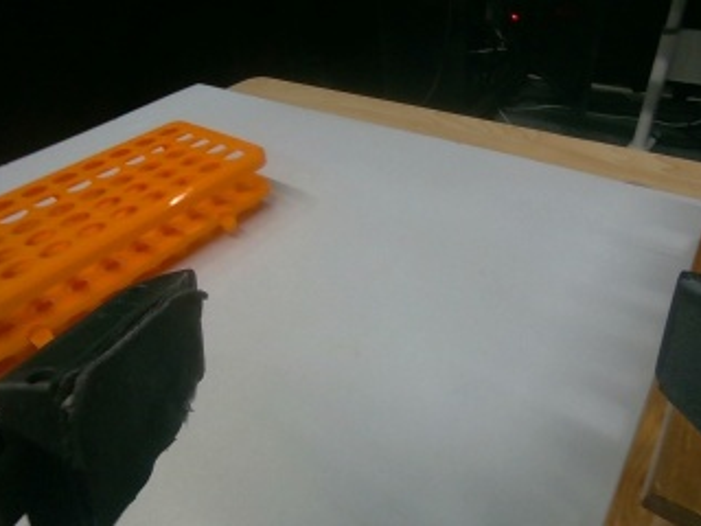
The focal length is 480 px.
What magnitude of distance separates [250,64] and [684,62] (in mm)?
1335

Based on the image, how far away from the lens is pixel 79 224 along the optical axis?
31.0 cm

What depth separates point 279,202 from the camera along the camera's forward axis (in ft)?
1.296

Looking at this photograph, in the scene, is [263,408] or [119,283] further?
[119,283]

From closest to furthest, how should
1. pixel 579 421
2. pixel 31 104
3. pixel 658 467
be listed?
pixel 658 467 < pixel 579 421 < pixel 31 104

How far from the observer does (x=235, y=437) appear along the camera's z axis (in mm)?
234

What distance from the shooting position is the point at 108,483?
6.3cm

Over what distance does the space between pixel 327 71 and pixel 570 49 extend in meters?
0.842

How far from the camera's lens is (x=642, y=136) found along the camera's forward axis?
1.501 m

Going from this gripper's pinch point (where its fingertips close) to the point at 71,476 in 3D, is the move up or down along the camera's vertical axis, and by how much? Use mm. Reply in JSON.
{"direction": "down", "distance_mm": 19}

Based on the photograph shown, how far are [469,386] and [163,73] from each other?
130.0cm

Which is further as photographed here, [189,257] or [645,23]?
[645,23]

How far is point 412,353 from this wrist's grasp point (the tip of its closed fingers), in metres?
0.153

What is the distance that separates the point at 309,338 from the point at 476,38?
5.591ft

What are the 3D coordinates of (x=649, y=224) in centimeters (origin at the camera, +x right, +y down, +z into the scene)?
(20.6, -2.6, 31.4)

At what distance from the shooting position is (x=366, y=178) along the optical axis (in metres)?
0.407

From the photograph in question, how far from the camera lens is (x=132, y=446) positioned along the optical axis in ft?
0.223

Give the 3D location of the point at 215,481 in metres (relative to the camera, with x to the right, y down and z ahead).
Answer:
(-0.060, 0.098, 0.218)

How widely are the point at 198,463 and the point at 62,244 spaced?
0.165 meters

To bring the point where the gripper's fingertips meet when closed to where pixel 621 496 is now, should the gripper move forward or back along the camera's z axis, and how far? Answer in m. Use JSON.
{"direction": "forward", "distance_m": 0.063}

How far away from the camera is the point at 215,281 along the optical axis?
32.7 centimetres

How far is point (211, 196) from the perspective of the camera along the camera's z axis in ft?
1.121

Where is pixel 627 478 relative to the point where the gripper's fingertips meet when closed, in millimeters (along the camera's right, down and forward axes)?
(93, 78, 68)

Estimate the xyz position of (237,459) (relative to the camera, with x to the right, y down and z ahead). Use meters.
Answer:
(-0.052, 0.091, 0.225)

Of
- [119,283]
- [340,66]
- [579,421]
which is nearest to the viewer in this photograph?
[579,421]

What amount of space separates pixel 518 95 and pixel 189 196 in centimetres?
199.2
